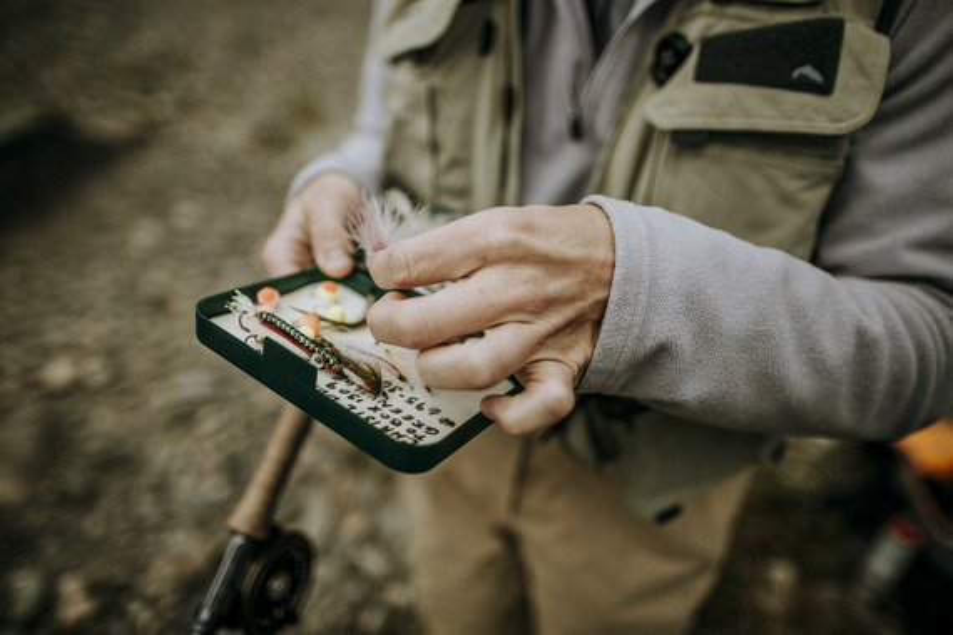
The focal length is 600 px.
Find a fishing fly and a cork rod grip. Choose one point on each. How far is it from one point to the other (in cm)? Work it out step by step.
Fishing fly: pixel (315, 346), depth ≈ 25.9 cm
Cork rod grip: pixel (270, 475), depth ≈ 31.5 cm
Offset in the image plane ≈ 8.0 cm
Depth offset = 31.5 - 25.9 = 5.6 cm
Distance = √(offset in the image plane² + depth offset²) = √(8.0² + 5.6²) = 9.8 cm
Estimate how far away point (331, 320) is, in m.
0.293
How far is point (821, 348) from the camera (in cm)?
26.5
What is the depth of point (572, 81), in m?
0.354
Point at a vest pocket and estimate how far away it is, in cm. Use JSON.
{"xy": [759, 142], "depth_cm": 29.9}
